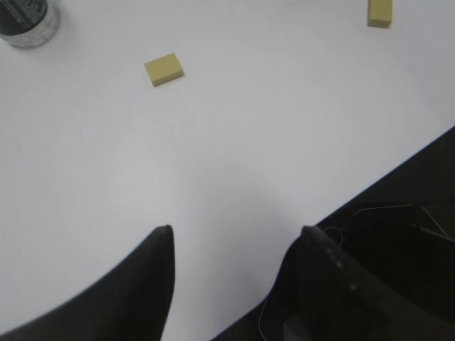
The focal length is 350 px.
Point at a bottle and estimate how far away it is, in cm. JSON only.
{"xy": [29, 21], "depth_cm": 32.2}
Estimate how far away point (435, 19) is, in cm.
36.2
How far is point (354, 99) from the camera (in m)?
0.34
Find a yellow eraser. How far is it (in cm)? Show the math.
Position in the image: (165, 69)
Edges: (149, 75), (179, 63)
Size in the image = √((179 − 149)² + (75 − 63)²) = 32 px
Actual size ≈ 3.1 cm
Distance = focal length × actual size / size in the image = 350 × 3.1 / 32 = 33.9 cm
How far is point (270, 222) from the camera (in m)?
0.30
